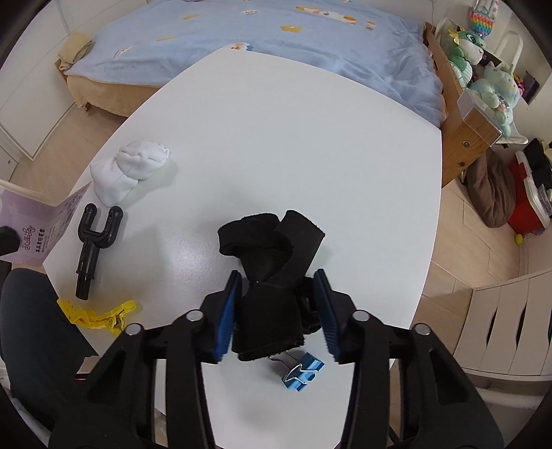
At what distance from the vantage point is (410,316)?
0.401 ft

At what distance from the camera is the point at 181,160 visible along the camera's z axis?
162mm

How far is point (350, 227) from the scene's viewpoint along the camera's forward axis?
0.145 metres

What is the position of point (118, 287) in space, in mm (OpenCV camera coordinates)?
(-121, 49, 124)

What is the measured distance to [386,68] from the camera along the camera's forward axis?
347mm

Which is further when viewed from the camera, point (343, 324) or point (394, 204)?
point (394, 204)

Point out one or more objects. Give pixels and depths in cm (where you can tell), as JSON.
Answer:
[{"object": "black wrap", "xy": [272, 262], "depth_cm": 10.5}, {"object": "wood floor", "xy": [476, 242]}]

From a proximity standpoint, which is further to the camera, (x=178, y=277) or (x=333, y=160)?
(x=333, y=160)

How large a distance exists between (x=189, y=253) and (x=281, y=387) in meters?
0.109

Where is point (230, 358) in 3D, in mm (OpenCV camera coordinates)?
(-29, 86, 113)

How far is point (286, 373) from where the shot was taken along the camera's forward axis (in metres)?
0.110

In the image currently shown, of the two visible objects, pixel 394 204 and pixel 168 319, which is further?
pixel 394 204

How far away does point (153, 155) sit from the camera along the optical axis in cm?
13.3

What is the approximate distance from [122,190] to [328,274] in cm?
16.6

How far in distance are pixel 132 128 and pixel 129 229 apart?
12.5 cm

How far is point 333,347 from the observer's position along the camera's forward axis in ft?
0.237

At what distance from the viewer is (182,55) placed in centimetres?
34.0

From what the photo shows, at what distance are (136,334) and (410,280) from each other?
169 millimetres
